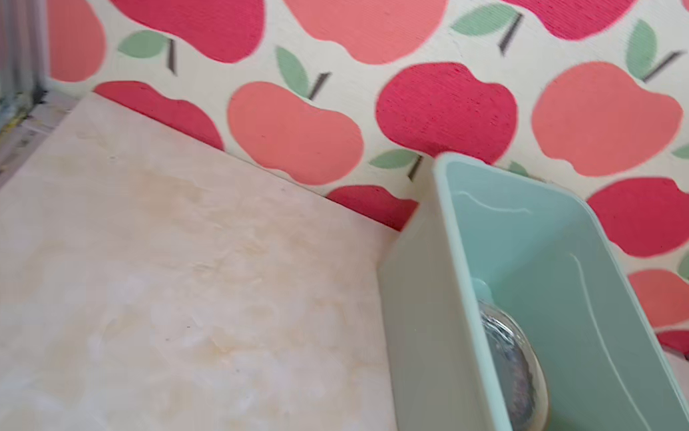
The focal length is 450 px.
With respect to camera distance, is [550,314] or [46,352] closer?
[46,352]

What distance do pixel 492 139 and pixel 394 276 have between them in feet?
0.700

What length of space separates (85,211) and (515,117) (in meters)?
0.519

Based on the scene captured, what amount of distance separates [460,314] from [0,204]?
473 millimetres

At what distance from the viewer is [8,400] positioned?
37.9 cm

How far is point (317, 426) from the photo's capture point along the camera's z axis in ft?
1.543

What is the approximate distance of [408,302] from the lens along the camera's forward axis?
0.525 metres

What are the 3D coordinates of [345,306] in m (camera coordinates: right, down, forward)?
(0.002, 0.109, 0.572)

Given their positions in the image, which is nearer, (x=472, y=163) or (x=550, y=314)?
(x=472, y=163)

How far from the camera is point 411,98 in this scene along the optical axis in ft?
1.833

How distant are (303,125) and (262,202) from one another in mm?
111

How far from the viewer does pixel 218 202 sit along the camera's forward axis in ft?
1.908

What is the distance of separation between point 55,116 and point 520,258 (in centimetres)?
64.8

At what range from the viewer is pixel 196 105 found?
1.952ft

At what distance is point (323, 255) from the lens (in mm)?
603

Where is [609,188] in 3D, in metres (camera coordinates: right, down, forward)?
(0.374, -0.036, 0.623)

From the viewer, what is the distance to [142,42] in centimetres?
54.3

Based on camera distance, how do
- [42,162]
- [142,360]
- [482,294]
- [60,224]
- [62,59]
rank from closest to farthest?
1. [142,360]
2. [60,224]
3. [42,162]
4. [62,59]
5. [482,294]

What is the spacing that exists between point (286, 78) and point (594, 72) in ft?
1.194

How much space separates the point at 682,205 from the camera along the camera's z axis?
2.062 ft

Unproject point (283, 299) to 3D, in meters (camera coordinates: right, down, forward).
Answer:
(-0.074, 0.095, 0.541)

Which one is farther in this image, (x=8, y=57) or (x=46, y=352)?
(x=8, y=57)

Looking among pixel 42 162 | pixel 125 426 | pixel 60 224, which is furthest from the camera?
pixel 42 162
